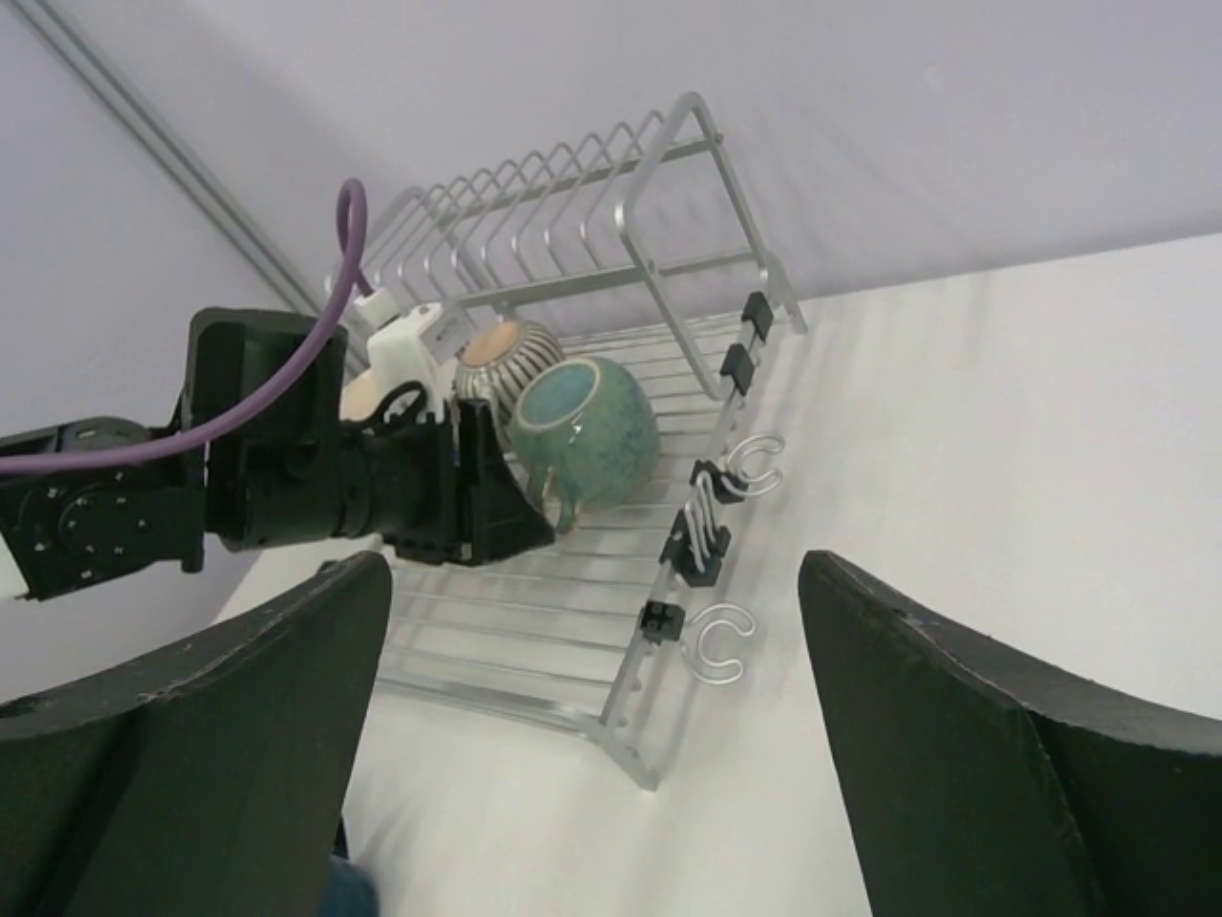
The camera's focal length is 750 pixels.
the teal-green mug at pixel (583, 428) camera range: 53.3 cm.
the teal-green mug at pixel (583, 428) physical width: 10.3 cm.
